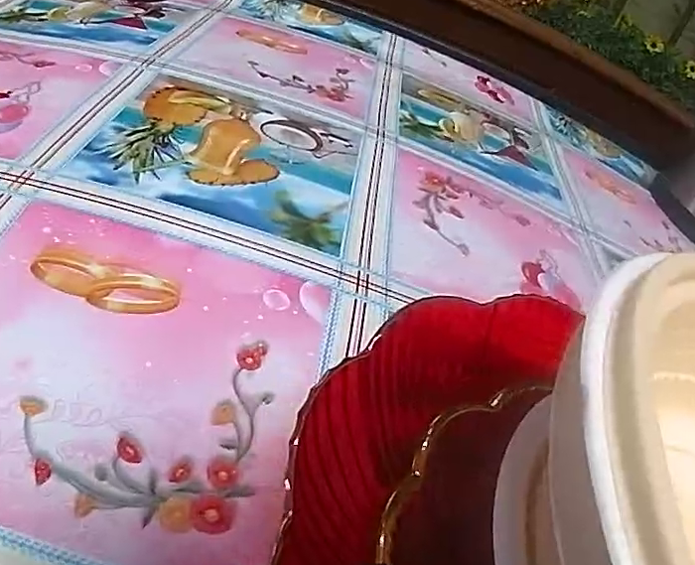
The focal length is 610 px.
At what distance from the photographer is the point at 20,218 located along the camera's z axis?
0.683ft

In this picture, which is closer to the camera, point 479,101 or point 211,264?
point 211,264

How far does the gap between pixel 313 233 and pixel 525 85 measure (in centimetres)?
42.4

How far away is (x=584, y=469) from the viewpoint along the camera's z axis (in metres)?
0.085

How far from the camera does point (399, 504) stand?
0.431 feet

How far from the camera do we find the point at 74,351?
173 mm

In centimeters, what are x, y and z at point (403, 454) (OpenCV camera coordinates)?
(1.4, 4.1, 14.1)

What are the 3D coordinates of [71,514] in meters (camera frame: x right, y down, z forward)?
(-0.070, 0.056, 0.135)

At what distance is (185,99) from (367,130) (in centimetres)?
10.8

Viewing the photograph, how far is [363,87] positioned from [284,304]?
0.253m

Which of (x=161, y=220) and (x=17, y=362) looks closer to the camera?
(x=17, y=362)

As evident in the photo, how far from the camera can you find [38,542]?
4.97 inches

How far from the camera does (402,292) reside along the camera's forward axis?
25.1 centimetres

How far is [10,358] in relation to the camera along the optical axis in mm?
163

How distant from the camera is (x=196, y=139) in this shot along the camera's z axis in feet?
0.952

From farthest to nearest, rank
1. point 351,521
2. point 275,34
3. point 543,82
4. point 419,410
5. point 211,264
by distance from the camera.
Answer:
point 543,82 > point 275,34 > point 211,264 > point 419,410 > point 351,521

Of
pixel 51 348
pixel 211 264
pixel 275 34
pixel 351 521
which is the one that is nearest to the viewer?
pixel 351 521

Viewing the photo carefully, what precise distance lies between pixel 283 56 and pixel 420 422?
34.2 cm

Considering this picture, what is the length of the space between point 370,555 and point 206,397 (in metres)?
0.079

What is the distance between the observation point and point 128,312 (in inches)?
7.59

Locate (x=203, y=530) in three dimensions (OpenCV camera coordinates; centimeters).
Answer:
(-3.8, 6.4, 14.6)

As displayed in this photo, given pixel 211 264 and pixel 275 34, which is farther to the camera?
pixel 275 34

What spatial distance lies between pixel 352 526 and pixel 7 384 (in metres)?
0.108
